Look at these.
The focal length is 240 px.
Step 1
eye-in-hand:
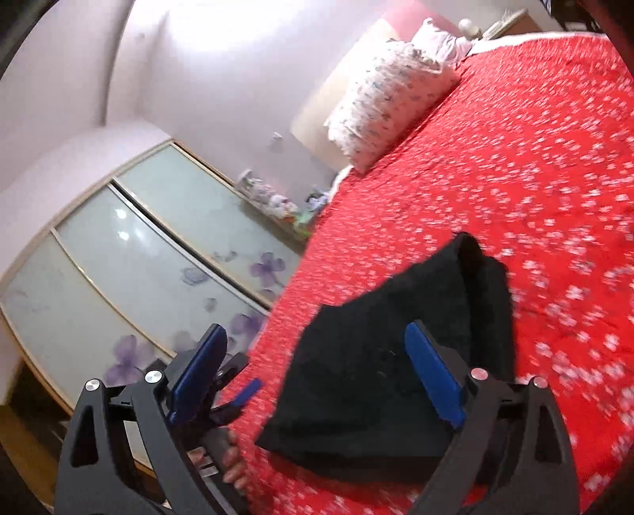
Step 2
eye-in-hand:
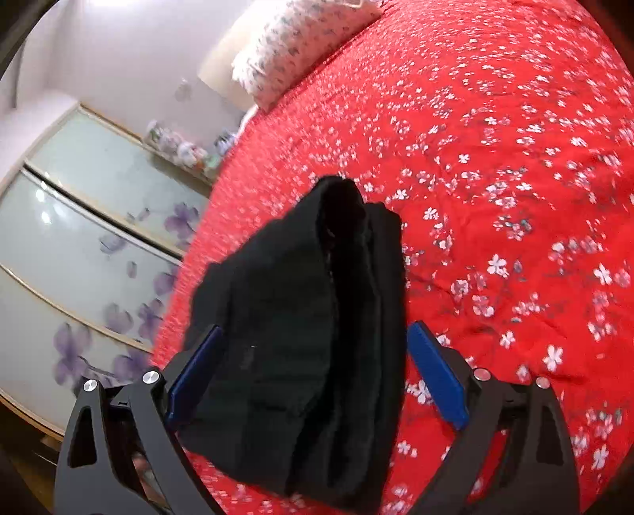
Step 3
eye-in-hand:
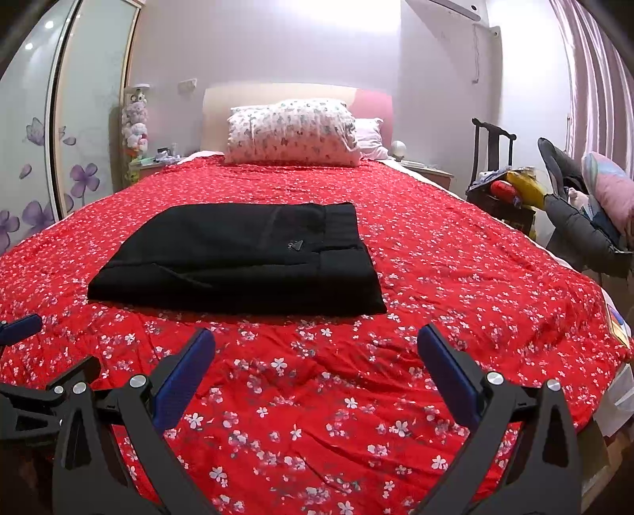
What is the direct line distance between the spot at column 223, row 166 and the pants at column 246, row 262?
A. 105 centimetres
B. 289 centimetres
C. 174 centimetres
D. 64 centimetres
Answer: A. 105 centimetres
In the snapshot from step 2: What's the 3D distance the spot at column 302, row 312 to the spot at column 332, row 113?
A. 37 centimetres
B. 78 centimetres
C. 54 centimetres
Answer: A. 37 centimetres
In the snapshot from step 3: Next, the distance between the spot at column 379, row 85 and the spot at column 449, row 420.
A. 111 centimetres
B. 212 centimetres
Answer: B. 212 centimetres
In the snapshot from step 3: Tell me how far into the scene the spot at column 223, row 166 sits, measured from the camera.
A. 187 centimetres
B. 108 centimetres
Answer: B. 108 centimetres
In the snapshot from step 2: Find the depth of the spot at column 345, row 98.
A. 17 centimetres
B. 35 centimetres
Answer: B. 35 centimetres
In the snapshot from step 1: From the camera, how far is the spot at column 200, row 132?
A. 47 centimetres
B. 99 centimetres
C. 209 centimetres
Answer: C. 209 centimetres
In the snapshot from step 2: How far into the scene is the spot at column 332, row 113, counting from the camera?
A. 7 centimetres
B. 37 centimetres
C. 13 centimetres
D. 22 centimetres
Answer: B. 37 centimetres
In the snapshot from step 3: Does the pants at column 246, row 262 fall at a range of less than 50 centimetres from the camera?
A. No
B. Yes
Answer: B. Yes
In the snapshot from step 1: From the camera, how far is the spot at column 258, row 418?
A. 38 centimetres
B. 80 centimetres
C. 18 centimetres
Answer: A. 38 centimetres
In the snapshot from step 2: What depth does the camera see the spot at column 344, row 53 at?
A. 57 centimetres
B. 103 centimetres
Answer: A. 57 centimetres
